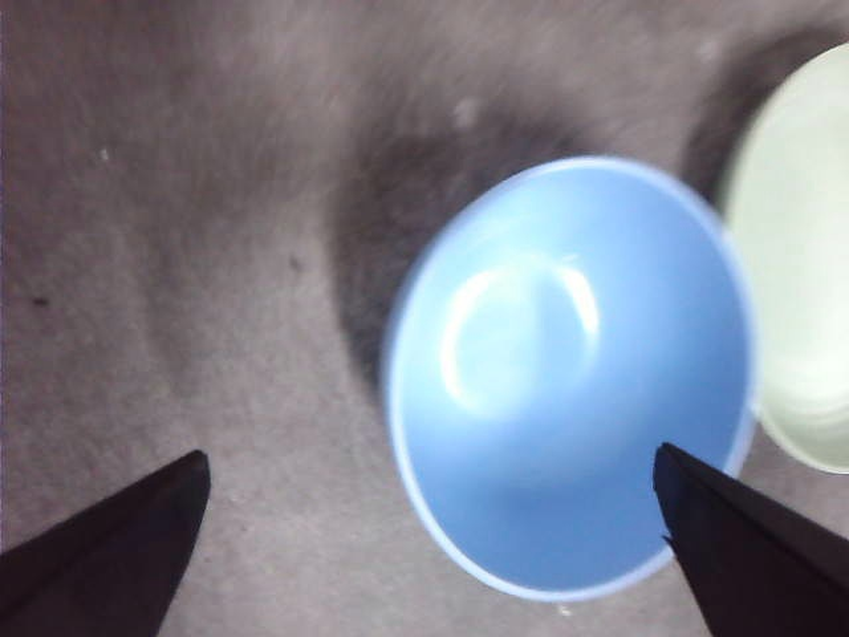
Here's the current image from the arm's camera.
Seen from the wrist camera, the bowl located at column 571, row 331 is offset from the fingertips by 5.3 cm to the right.
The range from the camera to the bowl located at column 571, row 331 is 23.9 cm.
